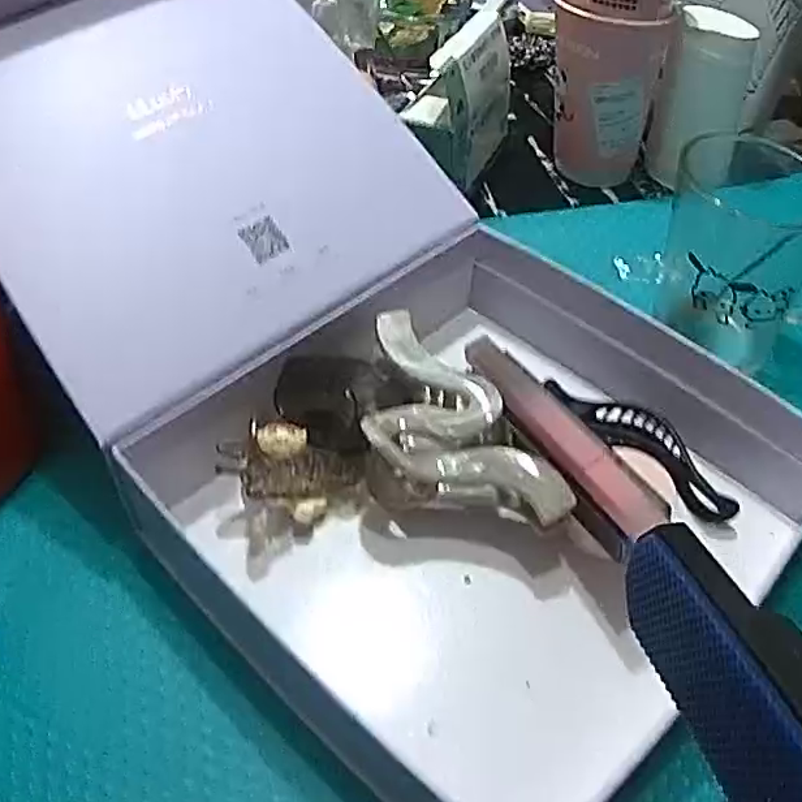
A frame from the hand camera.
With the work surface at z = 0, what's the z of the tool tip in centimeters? 18.8
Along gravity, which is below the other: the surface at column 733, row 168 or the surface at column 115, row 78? surface at column 733, row 168
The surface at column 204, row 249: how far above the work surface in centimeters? 8.5
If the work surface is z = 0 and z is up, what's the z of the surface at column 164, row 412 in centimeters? 5.6
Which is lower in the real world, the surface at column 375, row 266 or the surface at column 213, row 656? surface at column 213, row 656
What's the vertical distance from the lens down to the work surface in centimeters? 29.9
